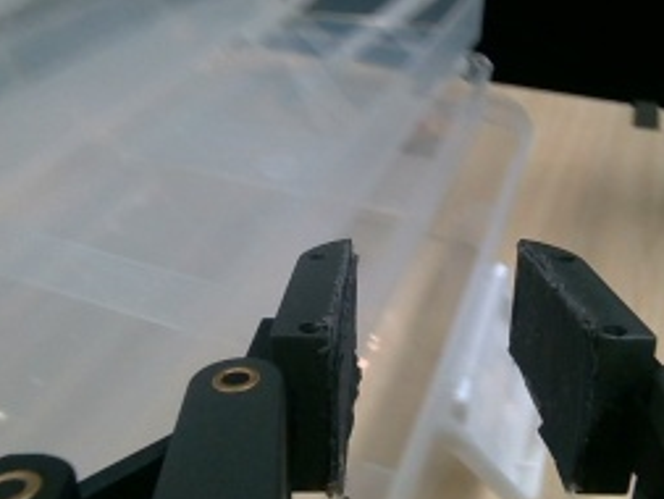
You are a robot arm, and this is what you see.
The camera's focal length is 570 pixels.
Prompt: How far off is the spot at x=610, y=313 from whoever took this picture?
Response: It's roughly 75 mm from the lens.

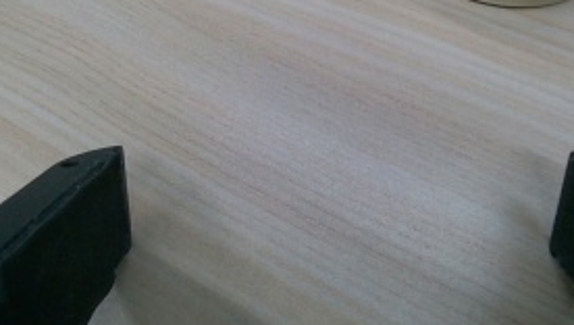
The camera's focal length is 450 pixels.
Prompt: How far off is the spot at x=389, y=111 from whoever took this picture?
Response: It's roughly 111 mm from the lens.

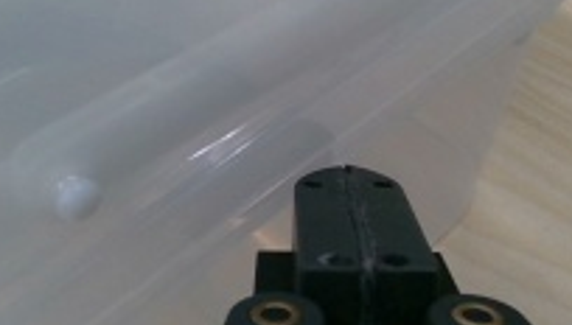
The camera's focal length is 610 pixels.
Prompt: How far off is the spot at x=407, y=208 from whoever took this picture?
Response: It's roughly 92 mm from the lens.

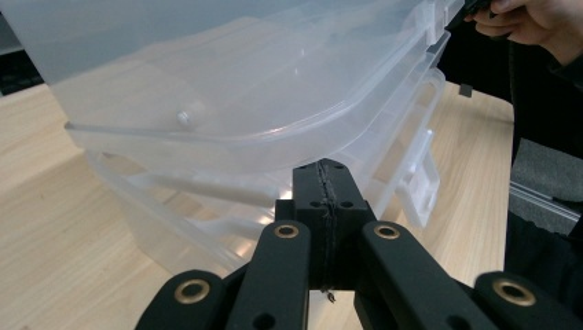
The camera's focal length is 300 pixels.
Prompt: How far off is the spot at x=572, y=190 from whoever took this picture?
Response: It's roughly 1373 mm from the lens.

